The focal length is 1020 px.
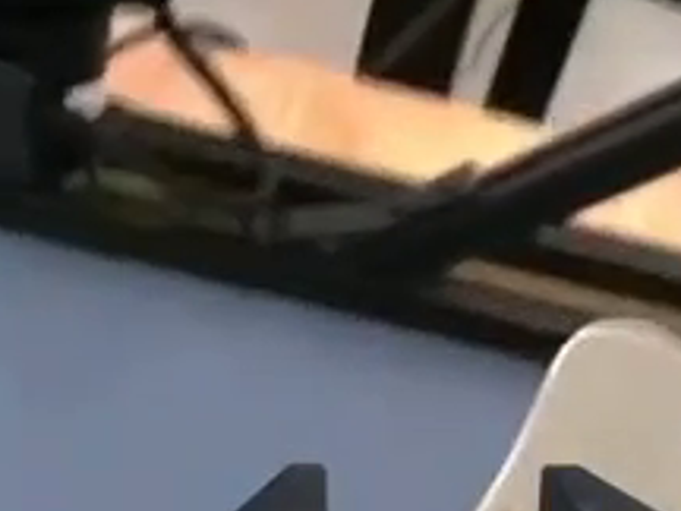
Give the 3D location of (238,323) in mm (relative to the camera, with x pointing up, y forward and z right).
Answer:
(-25, 365, -37)

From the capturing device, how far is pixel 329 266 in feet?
1.240

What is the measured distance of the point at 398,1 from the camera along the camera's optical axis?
638 mm

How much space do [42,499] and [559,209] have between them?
0.196 m

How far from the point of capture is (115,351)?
34.0 centimetres

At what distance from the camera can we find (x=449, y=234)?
372 mm

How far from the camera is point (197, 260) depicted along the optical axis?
37.5 centimetres

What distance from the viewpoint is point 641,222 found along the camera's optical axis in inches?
17.20

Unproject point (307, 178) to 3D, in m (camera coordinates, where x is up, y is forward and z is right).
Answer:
(0.029, 0.397, -0.013)

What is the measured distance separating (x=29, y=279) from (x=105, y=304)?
0.028 metres

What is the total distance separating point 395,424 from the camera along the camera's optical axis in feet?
1.129

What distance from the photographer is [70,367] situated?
329 mm

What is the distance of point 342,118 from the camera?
0.443m

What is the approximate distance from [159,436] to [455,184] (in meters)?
0.141

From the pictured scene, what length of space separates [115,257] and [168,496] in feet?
0.356

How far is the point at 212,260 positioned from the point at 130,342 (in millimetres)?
48

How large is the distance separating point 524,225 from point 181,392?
13.3cm

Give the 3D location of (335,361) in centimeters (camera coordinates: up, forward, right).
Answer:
(-3.8, 36.2, -0.2)
